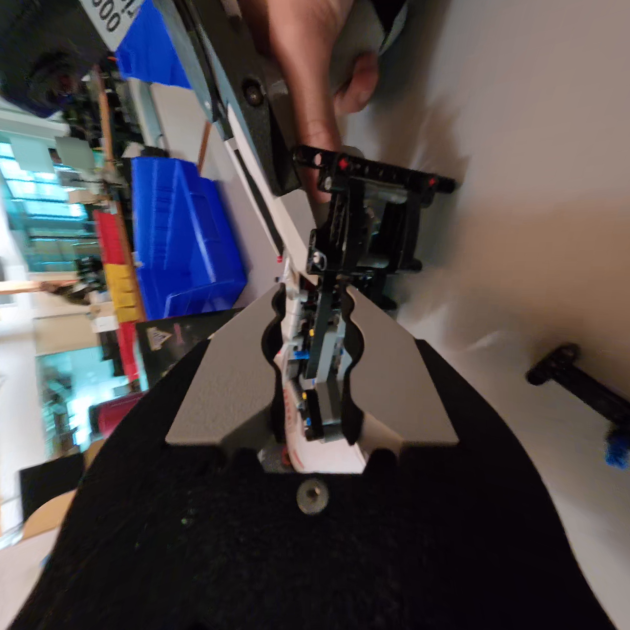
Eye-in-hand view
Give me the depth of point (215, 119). Maybe 14.5cm.
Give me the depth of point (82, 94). Maybe 233.6cm.
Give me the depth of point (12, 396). Maybe 479.9cm.
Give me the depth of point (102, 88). Maybe 212.1cm.
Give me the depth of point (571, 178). Maybe 10.8cm.
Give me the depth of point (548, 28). Maybe 10.6cm.
